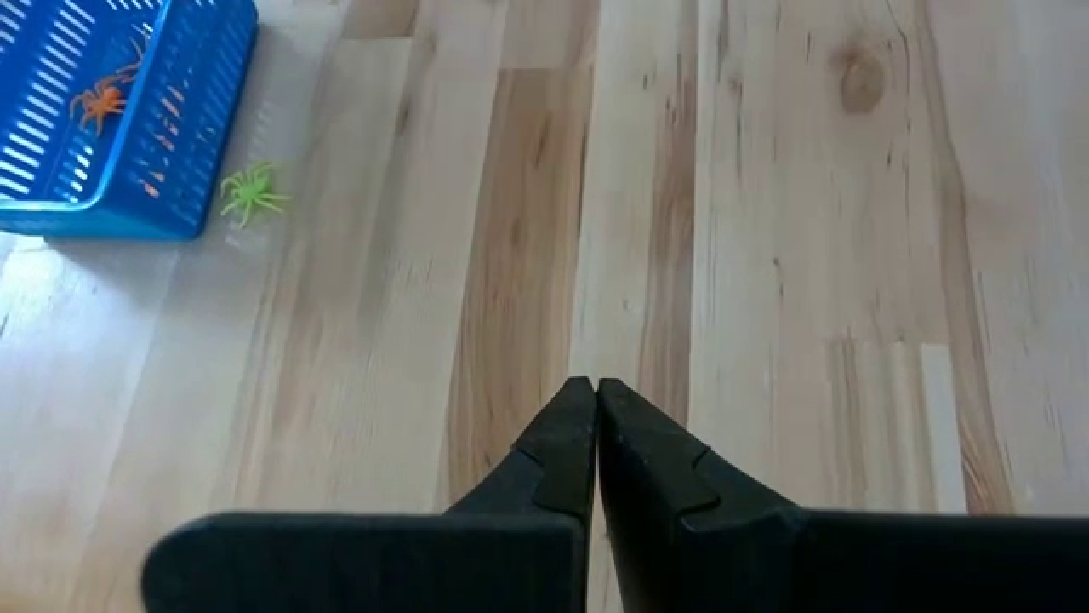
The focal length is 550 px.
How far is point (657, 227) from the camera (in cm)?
21.7
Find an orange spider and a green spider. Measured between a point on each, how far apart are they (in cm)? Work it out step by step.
Orange spider: pixel (101, 99), depth ≈ 26.5 cm
Green spider: pixel (252, 191), depth ≈ 24.7 cm
Difference across the image ≈ 9.7 cm
Depth difference = 26.5 − 24.7 = 1.8 cm
Total distance = √(difference across the image² + depth difference²) = √(9.7² + 1.8²) = 9.9 cm
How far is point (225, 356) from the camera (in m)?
0.23
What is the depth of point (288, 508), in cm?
20.5
